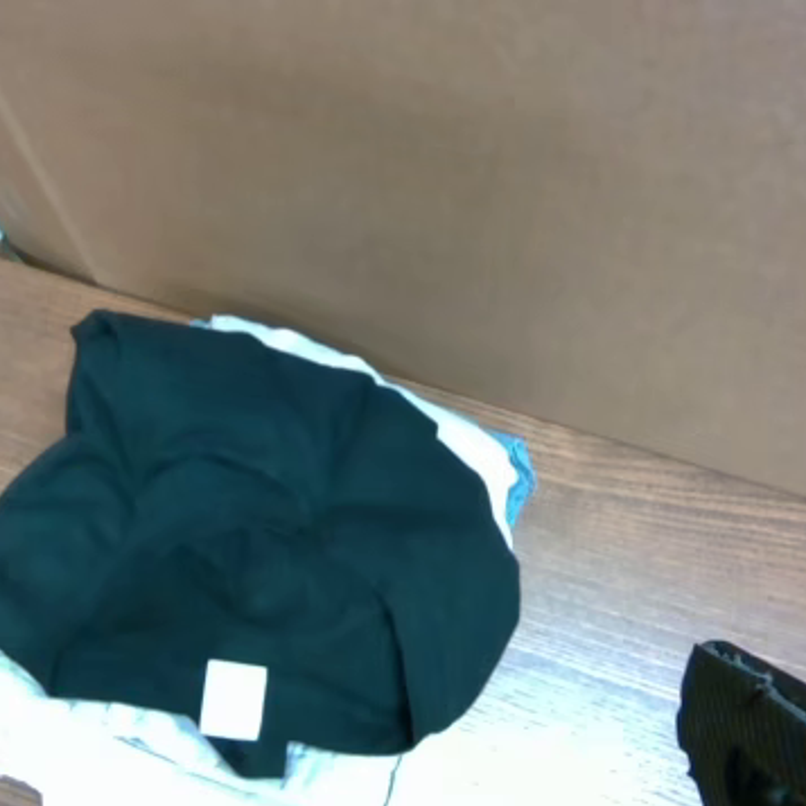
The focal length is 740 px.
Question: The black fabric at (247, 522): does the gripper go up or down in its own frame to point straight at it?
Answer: down

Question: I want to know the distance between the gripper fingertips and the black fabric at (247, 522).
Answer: 288 mm

